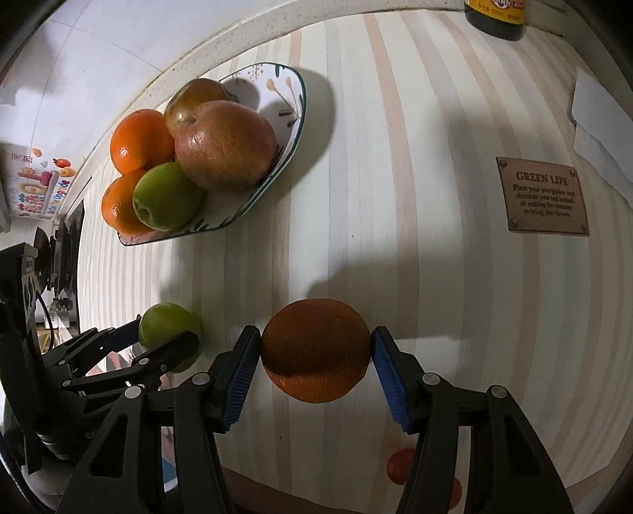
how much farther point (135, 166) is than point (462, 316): 57 millimeters
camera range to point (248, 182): 137 millimeters
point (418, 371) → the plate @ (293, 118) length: 161 millimeters
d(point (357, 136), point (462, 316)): 128 millimeters
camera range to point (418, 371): 80 millimeters
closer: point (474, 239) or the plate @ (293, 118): point (474, 239)
